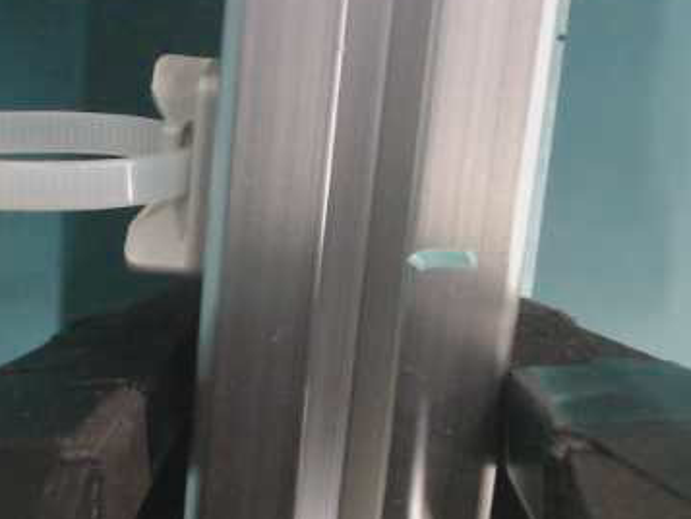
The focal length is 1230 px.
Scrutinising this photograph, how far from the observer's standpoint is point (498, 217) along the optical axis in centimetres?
11.2

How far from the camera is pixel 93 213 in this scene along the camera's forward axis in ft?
0.539

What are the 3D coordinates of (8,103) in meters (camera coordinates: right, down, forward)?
(-0.044, -0.020, 0.161)

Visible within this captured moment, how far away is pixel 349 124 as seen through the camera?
11.0 centimetres

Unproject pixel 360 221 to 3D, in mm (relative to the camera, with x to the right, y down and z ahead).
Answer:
(1, -3, 111)

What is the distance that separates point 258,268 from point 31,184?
33 mm

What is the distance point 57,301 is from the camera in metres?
0.167

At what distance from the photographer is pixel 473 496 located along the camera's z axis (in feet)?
0.382

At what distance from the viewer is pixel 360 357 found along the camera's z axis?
0.113 m

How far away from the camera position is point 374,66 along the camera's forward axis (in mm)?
109

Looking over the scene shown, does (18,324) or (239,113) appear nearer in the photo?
(239,113)

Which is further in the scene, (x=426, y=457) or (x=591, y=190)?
(x=591, y=190)

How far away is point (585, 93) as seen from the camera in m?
0.166

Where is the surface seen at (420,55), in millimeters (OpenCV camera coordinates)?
(7, -18, 109)

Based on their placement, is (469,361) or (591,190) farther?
(591,190)

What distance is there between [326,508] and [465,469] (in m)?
0.014

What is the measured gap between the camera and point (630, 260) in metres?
0.172

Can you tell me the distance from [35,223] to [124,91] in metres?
0.022

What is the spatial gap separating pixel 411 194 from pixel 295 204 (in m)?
0.010

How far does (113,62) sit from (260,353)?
6.2 cm

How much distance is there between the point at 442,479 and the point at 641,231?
0.068 m
